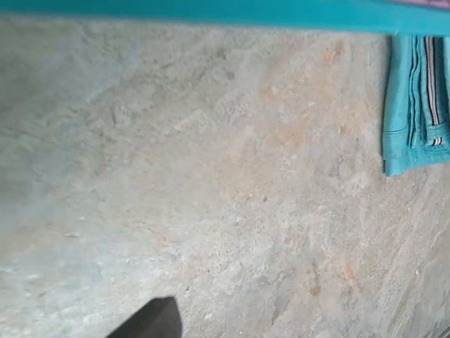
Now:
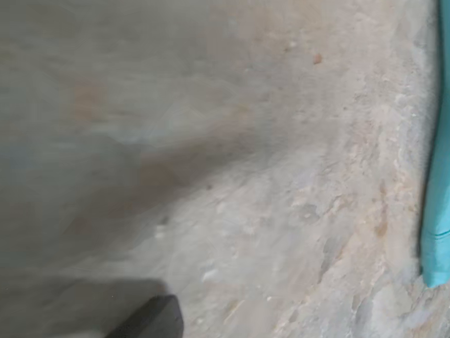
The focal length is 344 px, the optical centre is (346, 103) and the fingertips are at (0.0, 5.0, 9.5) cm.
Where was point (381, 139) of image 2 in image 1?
[310, 234]
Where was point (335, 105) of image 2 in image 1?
[277, 220]
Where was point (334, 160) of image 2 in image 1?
[278, 250]
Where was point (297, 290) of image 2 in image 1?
[257, 329]
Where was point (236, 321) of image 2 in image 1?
out of view
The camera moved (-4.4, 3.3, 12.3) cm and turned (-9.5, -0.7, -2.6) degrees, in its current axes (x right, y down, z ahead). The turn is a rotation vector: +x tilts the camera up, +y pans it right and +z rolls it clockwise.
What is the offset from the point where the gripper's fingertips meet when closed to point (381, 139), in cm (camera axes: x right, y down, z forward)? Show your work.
Same point in image 1: (310, 234)
Lens distortion: small
With the camera's turn undone = (310, 234) rotated by (9.5, 0.7, 2.6) degrees = (311, 170)
Parallax in x = 311 − 381 = -70 px
Pixels from centre = 311 − 346 = -35 px
Depth = (focal length × move right − pixels from centre × move ahead) ÷ parallax = (344 × (-4.4) − (-35) × 12.3) ÷ (-70) = (-1513.6 − (-430.5)) ÷ (-70) = -1083.1 ÷ (-70) = 15.5 cm
Right of the camera = (x − centre x) × depth ÷ focal length = (381 − 346) × 15.5 ÷ 344 = 1.6 cm
Down from the camera = (y − centre y) × depth ÷ focal length = (139 − 103) × 15.5 ÷ 344 = 1.6 cm
From the fingertips = (right, down, depth) − fingertips = (1.6, 1.6, 15.5) − (0.0, 5.0, 9.5) = (1.6, -3.4, 6.0) cm
Between the fingers? no
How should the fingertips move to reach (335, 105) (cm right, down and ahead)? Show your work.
Same point in image 1: (277, 220)
Lens distortion: small
With the camera's turn undone = (277, 220) rotated by (9.5, 0.7, 2.6) degrees = (280, 156)
Parallax in x = 280 − 335 = -55 px
Pixels from centre = 280 − 346 = -66 px
Depth = (focal length × move right − pixels from centre × move ahead) ÷ parallax = (344 × (-4.4) − (-66) × 12.3) ÷ (-55) = (-1513.6 − (-811.8)) ÷ (-55) = -701.8 ÷ (-55) = 12.8 cm
Right of the camera = (x − centre x) × depth ÷ focal length = (335 − 346) × 12.8 ÷ 344 = -0.4 cm
Down from the camera = (y − centre y) × depth ÷ focal length = (105 − 103) × 12.8 ÷ 344 = 0.1 cm
From the fingertips = (right, down, depth) − fingertips = (-0.4, 0.1, 12.8) − (0.0, 5.0, 9.5) = (-0.4, -4.9, 3.3) cm
Between the fingers? no
